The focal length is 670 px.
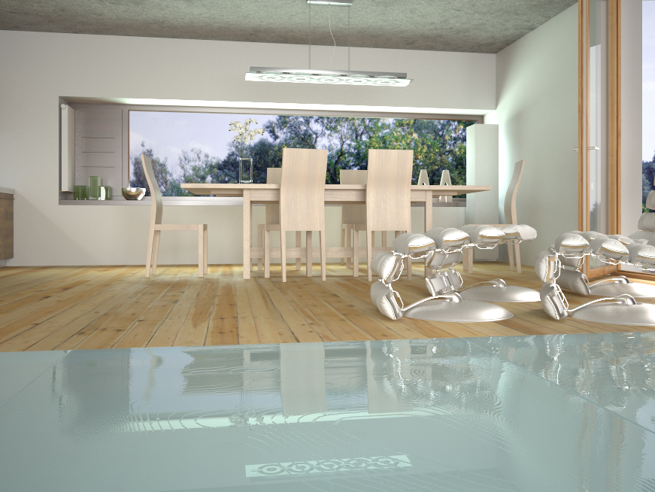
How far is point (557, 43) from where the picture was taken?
627 cm

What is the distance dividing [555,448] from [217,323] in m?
1.91

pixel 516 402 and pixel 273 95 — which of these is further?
pixel 273 95

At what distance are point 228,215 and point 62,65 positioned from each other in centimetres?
234

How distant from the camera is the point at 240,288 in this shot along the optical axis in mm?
4594

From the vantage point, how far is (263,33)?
699 cm

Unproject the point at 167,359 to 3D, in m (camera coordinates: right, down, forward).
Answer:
(-0.52, 0.37, 2.20)

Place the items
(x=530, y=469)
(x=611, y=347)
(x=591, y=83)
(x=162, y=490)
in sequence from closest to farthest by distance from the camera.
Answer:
1. (x=162, y=490)
2. (x=530, y=469)
3. (x=611, y=347)
4. (x=591, y=83)

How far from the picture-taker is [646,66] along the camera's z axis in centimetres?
1746

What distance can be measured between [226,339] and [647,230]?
123 inches

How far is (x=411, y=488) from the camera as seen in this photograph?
1.13 meters

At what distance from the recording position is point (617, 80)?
18.4 ft

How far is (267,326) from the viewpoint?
9.49 ft

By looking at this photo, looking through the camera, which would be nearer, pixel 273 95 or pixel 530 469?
pixel 530 469

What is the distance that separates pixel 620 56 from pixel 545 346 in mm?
4131

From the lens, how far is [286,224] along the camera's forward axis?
511cm

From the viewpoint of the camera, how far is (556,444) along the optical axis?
1.34 meters

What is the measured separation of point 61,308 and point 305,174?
7.10 ft

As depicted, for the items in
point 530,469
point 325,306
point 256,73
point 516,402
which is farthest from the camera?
point 256,73

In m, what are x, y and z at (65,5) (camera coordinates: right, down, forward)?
(-2.41, -2.21, 6.15)

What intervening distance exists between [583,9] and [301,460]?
4.62 metres

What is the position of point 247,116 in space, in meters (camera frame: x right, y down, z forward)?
(-0.94, -1.51, 7.78)
